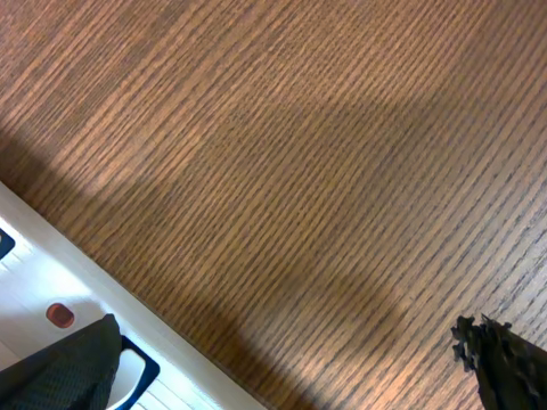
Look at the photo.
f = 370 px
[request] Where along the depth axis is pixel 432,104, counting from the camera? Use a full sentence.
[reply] The camera sees pixel 432,104 at a depth of 12.0 centimetres.
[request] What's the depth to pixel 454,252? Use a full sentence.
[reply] From the lens, pixel 454,252 is about 11.7 centimetres away.
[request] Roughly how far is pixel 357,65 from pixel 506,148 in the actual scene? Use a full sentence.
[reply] A straight line from pixel 357,65 to pixel 506,148 would be 5.7 centimetres long.
